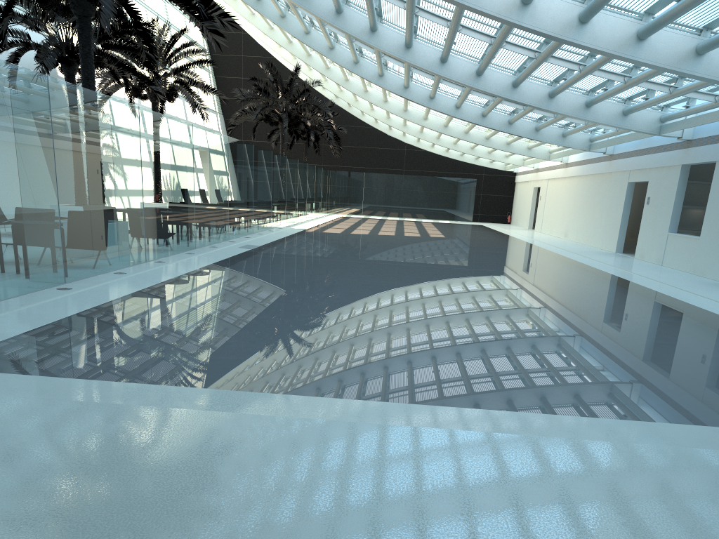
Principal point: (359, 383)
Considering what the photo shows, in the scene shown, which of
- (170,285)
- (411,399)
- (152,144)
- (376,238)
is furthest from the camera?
(376,238)

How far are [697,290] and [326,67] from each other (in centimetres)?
2054

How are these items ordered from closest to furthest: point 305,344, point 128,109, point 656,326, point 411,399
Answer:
1. point 411,399
2. point 305,344
3. point 656,326
4. point 128,109

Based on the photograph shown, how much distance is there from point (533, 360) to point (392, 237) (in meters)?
16.8

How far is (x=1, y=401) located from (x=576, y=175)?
26.0 m

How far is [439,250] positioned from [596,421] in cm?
1400

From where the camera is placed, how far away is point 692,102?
14.0 m

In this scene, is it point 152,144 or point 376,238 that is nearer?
point 152,144

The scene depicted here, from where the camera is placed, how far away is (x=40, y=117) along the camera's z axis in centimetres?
769

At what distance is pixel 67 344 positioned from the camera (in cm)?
569

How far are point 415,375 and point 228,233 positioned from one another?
1256cm

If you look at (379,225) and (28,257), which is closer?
(28,257)

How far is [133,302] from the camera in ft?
25.6

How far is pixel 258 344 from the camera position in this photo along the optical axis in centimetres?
610

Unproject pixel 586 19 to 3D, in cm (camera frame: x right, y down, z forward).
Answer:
(352, -564, 947)

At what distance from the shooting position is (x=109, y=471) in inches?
125

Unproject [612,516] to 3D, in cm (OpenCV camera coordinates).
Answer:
(126, 66, 304)

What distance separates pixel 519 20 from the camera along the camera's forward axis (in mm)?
9718

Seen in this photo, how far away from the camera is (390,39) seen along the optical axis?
15338 mm

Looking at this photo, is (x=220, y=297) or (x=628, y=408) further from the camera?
(x=220, y=297)

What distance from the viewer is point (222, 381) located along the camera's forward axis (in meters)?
4.89

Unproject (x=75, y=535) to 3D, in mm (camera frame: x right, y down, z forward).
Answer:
(-1206, 648, 2600)

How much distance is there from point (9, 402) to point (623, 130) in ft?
61.9
